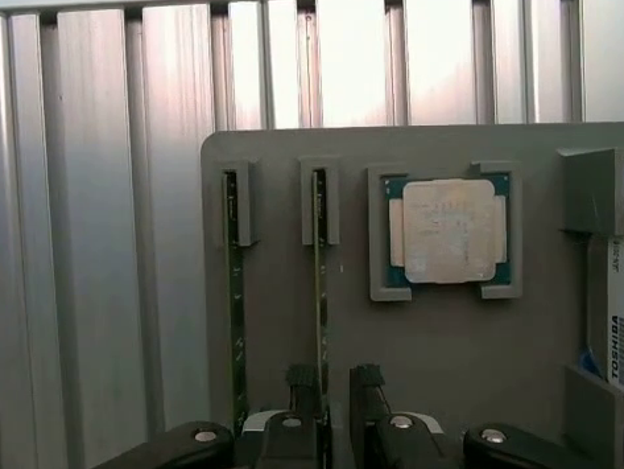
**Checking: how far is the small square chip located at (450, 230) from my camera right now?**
21.8 centimetres

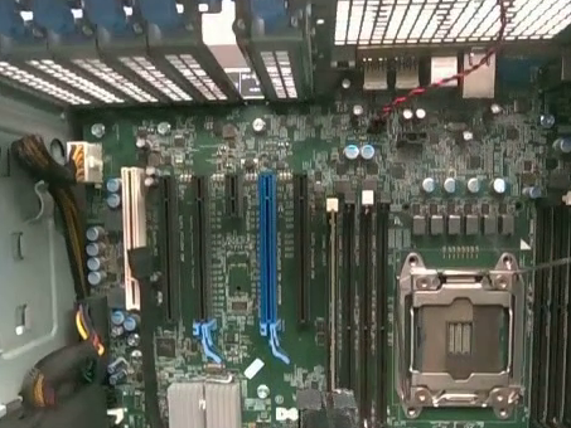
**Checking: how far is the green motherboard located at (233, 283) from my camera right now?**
31.0 centimetres

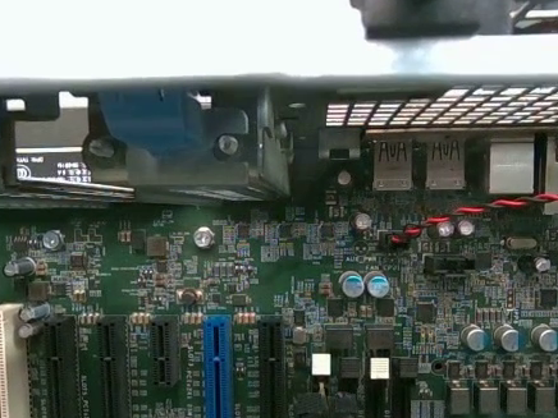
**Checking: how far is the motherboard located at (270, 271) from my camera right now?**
19.2 centimetres

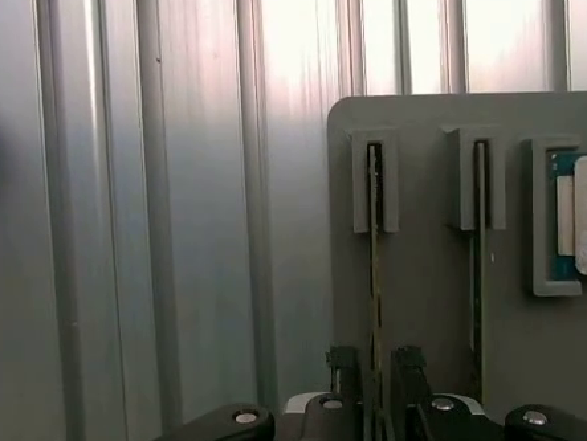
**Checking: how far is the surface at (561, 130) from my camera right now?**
18.6 centimetres

